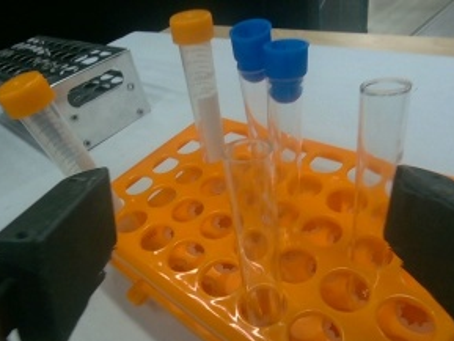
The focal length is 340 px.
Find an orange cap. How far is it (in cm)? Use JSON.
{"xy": [24, 95], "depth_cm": 13.8}
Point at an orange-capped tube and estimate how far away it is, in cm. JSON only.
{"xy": [192, 30], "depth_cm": 16.2}
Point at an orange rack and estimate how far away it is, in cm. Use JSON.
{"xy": [363, 326], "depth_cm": 11.9}
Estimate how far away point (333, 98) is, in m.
0.335
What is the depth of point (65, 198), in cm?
8.0
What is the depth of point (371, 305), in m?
0.124
